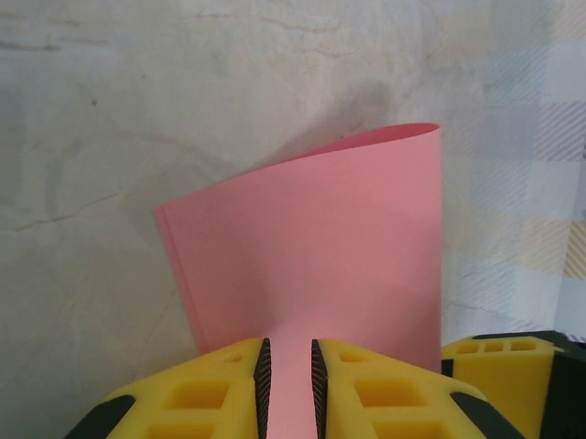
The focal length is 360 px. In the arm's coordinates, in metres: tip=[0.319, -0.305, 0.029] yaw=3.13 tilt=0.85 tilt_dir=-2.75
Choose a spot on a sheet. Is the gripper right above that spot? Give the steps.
Sheet: at (339, 238)
Spot straight below the gripper: (270, 346)
Offset right in the image ≈ 0.022 m
Offset up in the image ≈ 0.028 m
Image right, in the arm's axes = (cos(yaw), sin(yaw)) = (cos(3.13), sin(3.13)) = (-1.000, 0.012)
Image up, in the arm's axes = (-sin(yaw), cos(yaw)) = (-0.012, -1.000)
Move = offset right × image right + offset up × image up = 0.022 × (-1.000, 0.012) + 0.028 × (-0.012, -1.000) = (-0.022, -0.028) m
Goal = tip + move = (0.319, -0.305) + (-0.022, -0.028) = (0.297, -0.333) m
Distance to move = √((-0.022)² + (-0.028)²) = 0.036 m
Lined up (within 0.02 m)? 0.036 ≥ 0.02, so no
